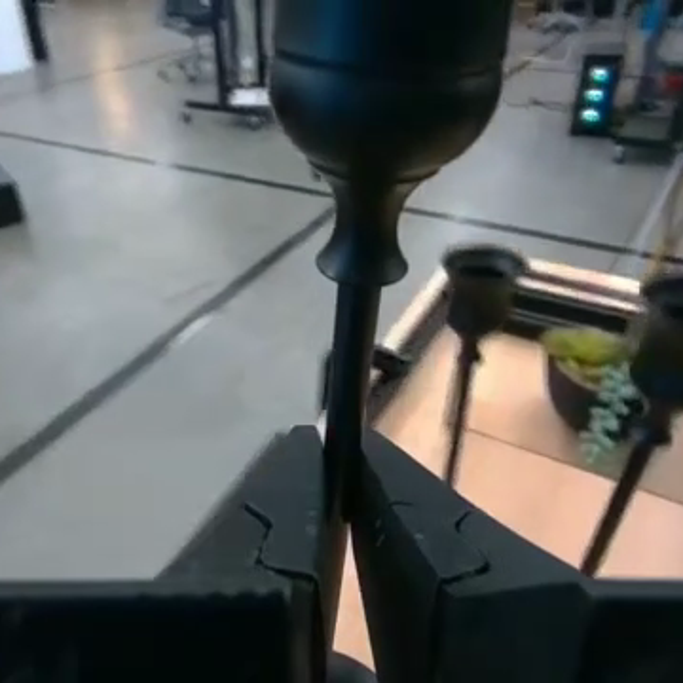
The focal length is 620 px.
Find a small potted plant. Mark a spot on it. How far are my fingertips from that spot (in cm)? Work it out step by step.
Where the fingertips would meet: pixel (335, 461), depth ≈ 11.0 cm
Small potted plant: pixel (592, 395), depth ≈ 47.2 cm
Forward = object depth - fingertip depth = 47.2 - 11.0 = 36.2 cm
Right of the fingertips ≈ 23.2 cm
Down from the fingertips ≈ 1.3 cm
Distance = √(forward² + right² + down²) = √(36.2² + 23.2² + 1.3²) = 43.0 cm
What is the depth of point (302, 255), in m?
2.693
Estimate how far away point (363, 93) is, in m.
0.070
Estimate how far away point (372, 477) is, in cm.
8.5
